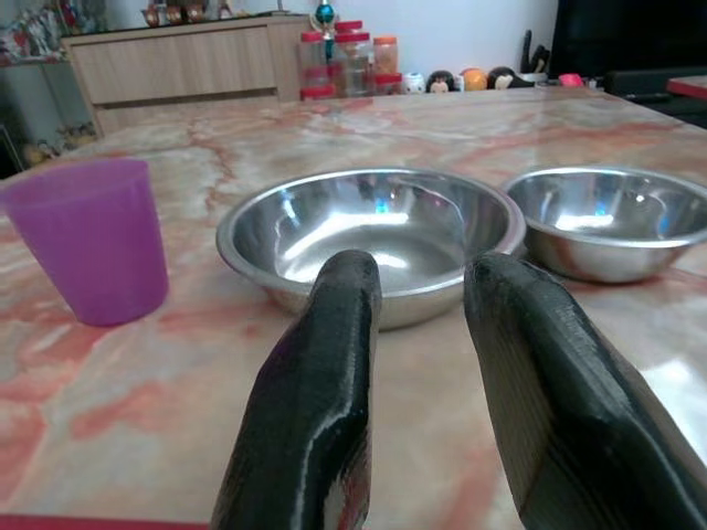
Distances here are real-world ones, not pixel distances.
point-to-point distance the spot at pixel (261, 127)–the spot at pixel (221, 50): 56.4 cm
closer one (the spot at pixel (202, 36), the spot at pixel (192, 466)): the spot at pixel (192, 466)
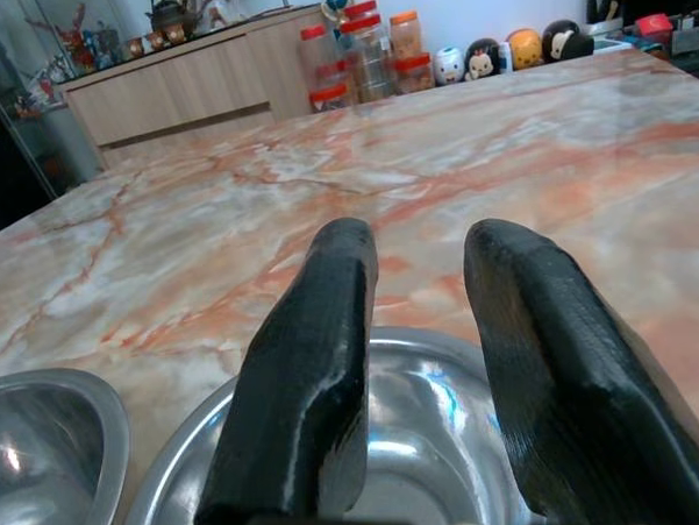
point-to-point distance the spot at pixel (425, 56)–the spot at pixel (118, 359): 125.4 cm
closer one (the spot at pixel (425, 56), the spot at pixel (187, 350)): the spot at pixel (187, 350)
